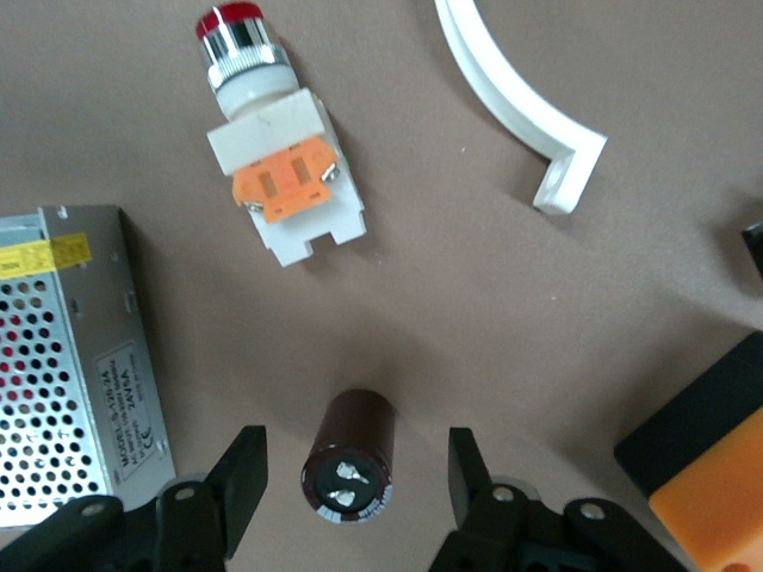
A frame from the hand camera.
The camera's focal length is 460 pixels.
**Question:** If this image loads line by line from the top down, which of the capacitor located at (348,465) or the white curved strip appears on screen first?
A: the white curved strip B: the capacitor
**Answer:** A

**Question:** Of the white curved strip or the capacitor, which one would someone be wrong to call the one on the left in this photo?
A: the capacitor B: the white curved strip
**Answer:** B

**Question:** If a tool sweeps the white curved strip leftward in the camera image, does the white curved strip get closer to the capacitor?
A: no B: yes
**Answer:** B

